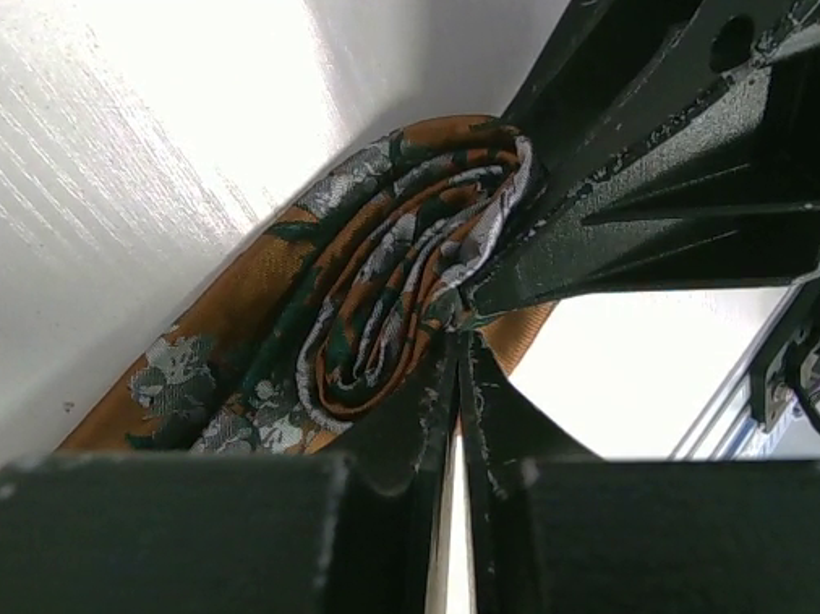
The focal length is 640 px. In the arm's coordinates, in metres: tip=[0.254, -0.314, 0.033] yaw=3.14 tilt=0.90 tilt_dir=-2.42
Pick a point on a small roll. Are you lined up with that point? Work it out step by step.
Small roll: pixel (407, 266)
Going straight down, the gripper lands at: (386, 309)
Offset right in the image ≈ -0.009 m (measured in the arm's xy plane; from this camera angle, the point appears right of the landing spot)
Offset up in the image ≈ 0.020 m
Image right, in the arm's axes = (cos(yaw), sin(yaw)) = (cos(3.14), sin(3.14)) = (-1.000, 0.002)
Image up, in the arm's axes = (-sin(yaw), cos(yaw)) = (-0.002, -1.000)
Move = offset right * image right + offset up * image up = -0.009 * (-1.000, 0.002) + 0.020 * (-0.002, -1.000) = (0.009, -0.020) m
Goal = tip + move = (0.254, -0.314) + (0.009, -0.020) = (0.263, -0.334) m
Length of the move = sqrt(0.009^2 + (-0.020)^2) = 0.022 m
Lined up (within 0.02 m)? 0.022 >= 0.02, so no
